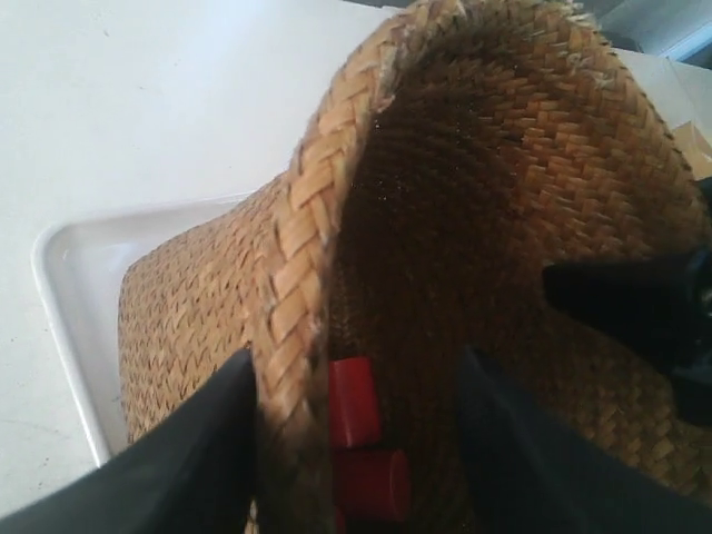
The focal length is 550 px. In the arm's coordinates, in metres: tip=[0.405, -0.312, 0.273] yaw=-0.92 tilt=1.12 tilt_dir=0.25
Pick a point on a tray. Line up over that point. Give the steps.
Tray: pixel (67, 289)
Going straight down, the gripper lands at: (48, 528)
Gap right in the image ≈ -0.028 m, ignoring height (the point only appears right of the landing spot because of the viewpoint)
Gap up in the image ≈ 0.126 m
Image right, in the arm's axes = (cos(yaw), sin(yaw)) = (cos(-0.92), sin(-0.92)) = (0.606, -0.796)
Image up, in the arm's axes = (-sin(yaw), cos(yaw)) = (0.796, 0.606)
Move = gap right * image right + gap up * image up = -0.028 * (0.606, -0.796) + 0.126 * (0.796, 0.606) = (0.083, 0.099) m
Target = tip + move = (0.405, -0.312) + (0.083, 0.099) = (0.488, -0.213) m
Length of the move = sqrt(0.083^2 + 0.099^2) = 0.129 m
Already lined up (within 0.02 m)? 0.129 >= 0.02, so no
